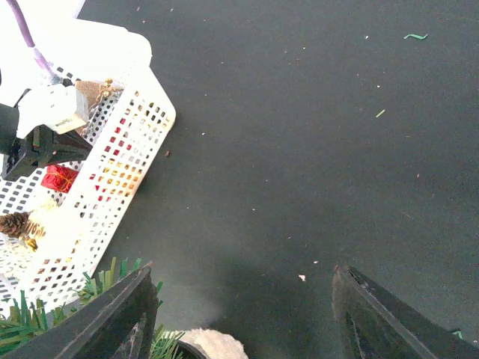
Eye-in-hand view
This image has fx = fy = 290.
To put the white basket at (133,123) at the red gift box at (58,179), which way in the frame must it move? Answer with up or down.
Down.
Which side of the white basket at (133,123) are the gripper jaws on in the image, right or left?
Right.
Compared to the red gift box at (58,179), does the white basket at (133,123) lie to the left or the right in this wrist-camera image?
Right.
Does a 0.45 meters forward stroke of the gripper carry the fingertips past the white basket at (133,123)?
Yes.
